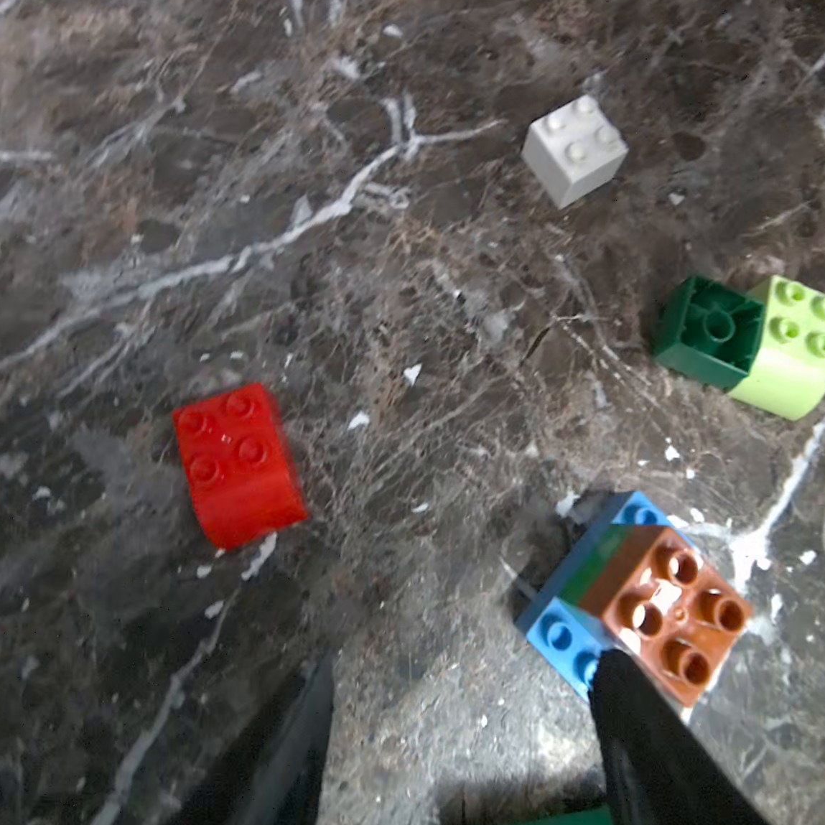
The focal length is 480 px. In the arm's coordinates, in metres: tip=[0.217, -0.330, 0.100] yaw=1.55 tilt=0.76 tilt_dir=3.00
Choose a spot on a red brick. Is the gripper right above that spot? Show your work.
Red brick: at (236, 466)
Spot straight below the gripper: (430, 613)
Offset right in the picture ≈ -0.068 m
Offset up in the picture ≈ 0.048 m
Picture right, in the arm's axes = (cos(yaw), sin(yaw)) = (cos(1.55), sin(1.55)) = (0.021, 1.000)
Picture up, in the arm's axes = (-sin(yaw), cos(yaw)) = (-1.000, 0.021)
Move = offset right · picture right + offset up · picture up = -0.068 · (0.021, 1.000) + 0.048 · (-1.000, 0.021) = (-0.049, -0.067) m
Target = tip + move = (0.217, -0.330) + (-0.049, -0.067) = (0.168, -0.397) m
Length of the move = √((-0.049)² + (-0.067)²) = 0.083 m
Lined up (within 0.02 m)? 0.083 ≥ 0.02, so no
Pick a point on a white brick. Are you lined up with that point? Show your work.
White brick: at (577, 146)
Spot straight below the gripper: (430, 613)
Offset right in the picture ≈ 0.059 m
Offset up in the picture ≈ 0.175 m
Picture right, in the arm's axes = (cos(yaw), sin(yaw)) = (cos(1.55), sin(1.55)) = (0.021, 1.000)
Picture up, in the arm's axes = (-sin(yaw), cos(yaw)) = (-1.000, 0.021)
Move = offset right · picture right + offset up · picture up = 0.059 · (0.021, 1.000) + 0.175 · (-1.000, 0.021) = (-0.174, 0.063) m
Target = tip + move = (0.217, -0.330) + (-0.174, 0.063) = (0.043, -0.267) m
Length of the move = √((-0.174)² + 0.063²) = 0.185 m
Lined up (within 0.02 m)? 0.185 ≥ 0.02, so no
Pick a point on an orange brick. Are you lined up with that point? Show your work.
Orange brick: at (670, 609)
Spot straight below the gripper: (430, 613)
Offset right in the picture ≈ 0.060 m
Offset up in the picture ≈ 0.007 m
Picture right, in the arm's axes = (cos(yaw), sin(yaw)) = (cos(1.55), sin(1.55)) = (0.021, 1.000)
Picture up, in the arm's axes = (-sin(yaw), cos(yaw)) = (-1.000, 0.021)
Move = offset right · picture right + offset up · picture up = 0.060 · (0.021, 1.000) + 0.007 · (-1.000, 0.021) = (-0.006, 0.060) m
Target = tip + move = (0.217, -0.330) + (-0.006, 0.060) = (0.211, -0.270) m
Length of the move = √((-0.006)² + 0.060²) = 0.060 m
Lined up (within 0.02 m)? 0.060 ≥ 0.02, so no
